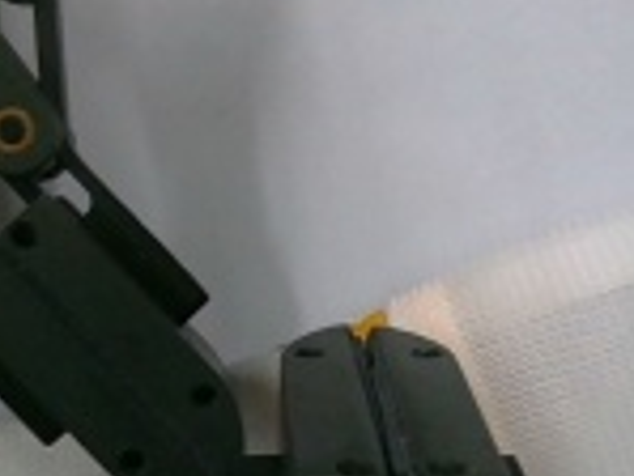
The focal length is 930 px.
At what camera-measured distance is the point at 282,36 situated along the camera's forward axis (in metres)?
0.17

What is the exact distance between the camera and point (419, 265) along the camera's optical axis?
0.449 ft

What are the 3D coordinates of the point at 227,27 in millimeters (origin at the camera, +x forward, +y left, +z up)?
(171, 16, 37)

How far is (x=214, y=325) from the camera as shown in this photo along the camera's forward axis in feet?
0.46

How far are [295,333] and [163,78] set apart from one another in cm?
5.8

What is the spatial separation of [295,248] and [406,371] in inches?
2.16

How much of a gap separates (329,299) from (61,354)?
0.151ft

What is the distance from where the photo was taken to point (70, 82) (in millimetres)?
172

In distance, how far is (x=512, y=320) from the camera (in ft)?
0.40

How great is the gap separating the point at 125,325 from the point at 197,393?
1.2 cm

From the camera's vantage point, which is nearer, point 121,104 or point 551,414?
point 551,414

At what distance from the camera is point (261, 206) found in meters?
0.15

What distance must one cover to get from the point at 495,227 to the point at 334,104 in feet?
0.12

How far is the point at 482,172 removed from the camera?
0.14 meters

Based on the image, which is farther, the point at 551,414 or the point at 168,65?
the point at 168,65

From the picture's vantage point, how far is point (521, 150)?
0.14m

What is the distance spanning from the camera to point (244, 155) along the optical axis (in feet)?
0.51

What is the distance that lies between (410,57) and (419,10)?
1.0 centimetres

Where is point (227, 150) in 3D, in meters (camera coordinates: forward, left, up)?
(0.156, 0.015, 0.014)

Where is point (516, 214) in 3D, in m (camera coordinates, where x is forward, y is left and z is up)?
(0.138, -0.029, 0.003)
